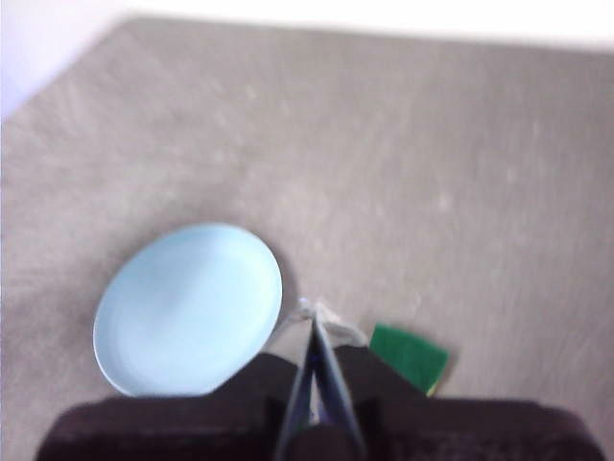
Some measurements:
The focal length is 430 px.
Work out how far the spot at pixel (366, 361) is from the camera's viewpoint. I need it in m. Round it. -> The spot at pixel (366, 361) sits about 0.09 metres away.
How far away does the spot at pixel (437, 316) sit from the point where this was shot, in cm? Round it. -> Depth: 43 centimetres.
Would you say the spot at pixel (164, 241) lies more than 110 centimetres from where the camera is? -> no
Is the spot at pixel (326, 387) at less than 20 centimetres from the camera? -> yes
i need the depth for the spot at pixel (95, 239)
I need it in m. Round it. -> Somewhere near 0.56 metres.
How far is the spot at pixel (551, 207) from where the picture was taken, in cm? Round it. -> It's roughly 48 centimetres from the lens.
